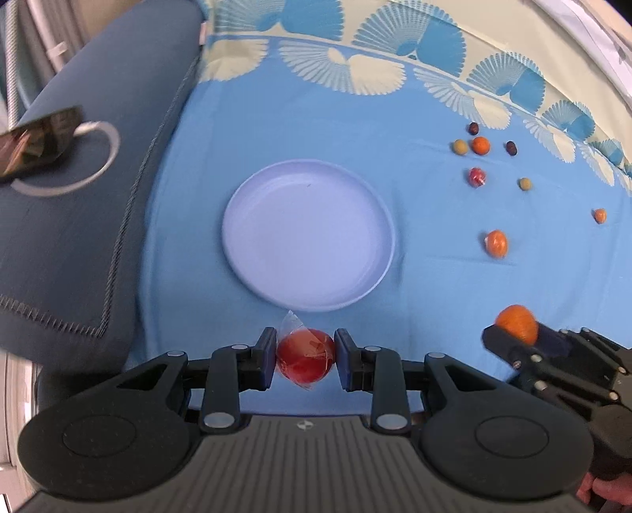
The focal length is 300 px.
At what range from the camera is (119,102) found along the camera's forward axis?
9.75 inches

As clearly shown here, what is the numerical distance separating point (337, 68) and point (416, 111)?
179 millimetres

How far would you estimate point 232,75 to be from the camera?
46.1 centimetres

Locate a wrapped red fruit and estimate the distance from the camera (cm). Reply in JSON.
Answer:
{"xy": [305, 355], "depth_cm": 13.5}

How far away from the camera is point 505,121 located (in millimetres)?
519

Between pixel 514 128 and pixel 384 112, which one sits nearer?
pixel 384 112

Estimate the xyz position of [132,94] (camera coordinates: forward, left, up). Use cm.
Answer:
(26.6, 21.3, 20.5)

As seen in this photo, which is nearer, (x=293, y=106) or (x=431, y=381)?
(x=431, y=381)

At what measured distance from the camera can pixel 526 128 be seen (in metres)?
0.529

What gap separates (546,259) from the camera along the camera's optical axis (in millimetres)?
387

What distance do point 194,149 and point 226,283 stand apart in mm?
206

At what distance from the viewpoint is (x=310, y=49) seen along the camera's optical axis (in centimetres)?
49.2

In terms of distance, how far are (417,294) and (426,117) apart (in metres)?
0.353

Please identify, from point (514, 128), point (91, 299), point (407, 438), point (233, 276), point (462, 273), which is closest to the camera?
point (407, 438)

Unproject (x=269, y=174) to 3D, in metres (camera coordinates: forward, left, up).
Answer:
(0.353, 0.048, 0.112)

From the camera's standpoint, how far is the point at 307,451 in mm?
51

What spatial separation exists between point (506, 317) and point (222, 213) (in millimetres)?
314

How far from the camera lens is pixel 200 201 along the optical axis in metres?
0.345
